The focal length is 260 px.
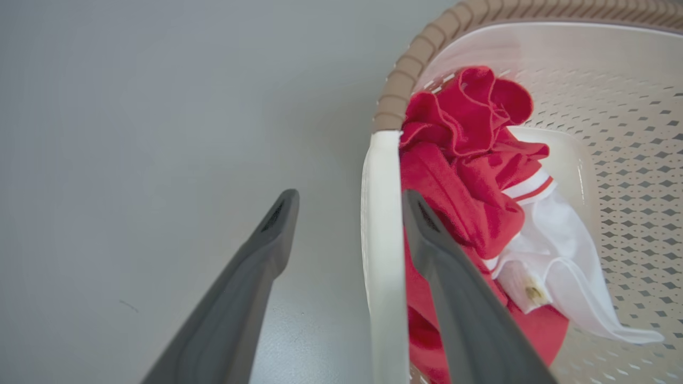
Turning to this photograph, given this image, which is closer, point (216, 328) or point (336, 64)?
point (216, 328)

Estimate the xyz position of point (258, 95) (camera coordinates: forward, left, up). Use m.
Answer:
(0.236, 0.074, 0.080)

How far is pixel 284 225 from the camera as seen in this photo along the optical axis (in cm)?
8.8

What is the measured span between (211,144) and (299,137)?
7.7cm

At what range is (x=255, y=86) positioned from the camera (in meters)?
0.236

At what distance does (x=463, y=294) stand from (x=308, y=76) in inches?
8.66

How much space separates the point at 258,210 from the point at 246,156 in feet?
0.161

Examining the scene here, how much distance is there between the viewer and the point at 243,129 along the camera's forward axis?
0.765ft

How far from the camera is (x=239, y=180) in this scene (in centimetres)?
22.9

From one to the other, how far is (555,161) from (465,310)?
0.235m

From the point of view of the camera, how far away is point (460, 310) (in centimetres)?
6.4

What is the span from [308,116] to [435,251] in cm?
18.7

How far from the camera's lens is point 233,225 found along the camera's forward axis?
22.4 centimetres

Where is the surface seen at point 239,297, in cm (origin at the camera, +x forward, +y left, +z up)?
(6.6, 2.6, -2.9)

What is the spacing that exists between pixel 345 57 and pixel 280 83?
0.063m

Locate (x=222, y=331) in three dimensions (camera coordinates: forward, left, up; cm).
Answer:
(5.8, 2.7, -3.4)

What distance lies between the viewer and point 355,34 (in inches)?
9.32

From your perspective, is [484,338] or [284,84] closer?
[484,338]

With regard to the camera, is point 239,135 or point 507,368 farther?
point 239,135

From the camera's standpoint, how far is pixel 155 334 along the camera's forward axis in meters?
0.210

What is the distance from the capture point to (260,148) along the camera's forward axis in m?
0.234
